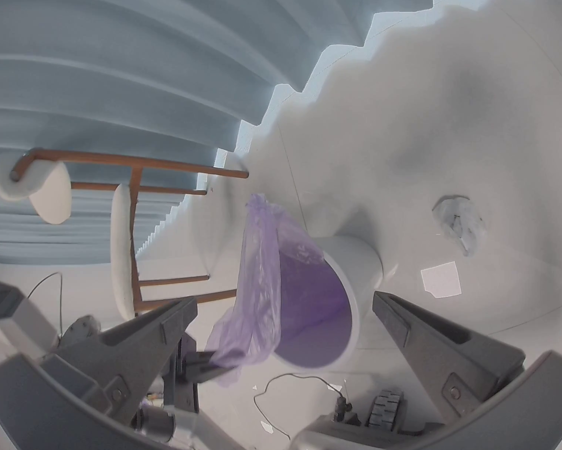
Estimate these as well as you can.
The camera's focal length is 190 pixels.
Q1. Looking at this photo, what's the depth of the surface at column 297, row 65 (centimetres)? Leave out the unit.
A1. 41.4

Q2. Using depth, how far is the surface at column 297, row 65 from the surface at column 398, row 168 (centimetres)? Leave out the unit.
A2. 37.7

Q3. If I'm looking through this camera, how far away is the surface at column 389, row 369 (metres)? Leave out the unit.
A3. 0.379

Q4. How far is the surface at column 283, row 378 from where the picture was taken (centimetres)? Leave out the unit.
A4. 62.4

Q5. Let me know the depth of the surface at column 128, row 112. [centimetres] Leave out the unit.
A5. 40.8

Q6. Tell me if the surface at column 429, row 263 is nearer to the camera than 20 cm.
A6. nope

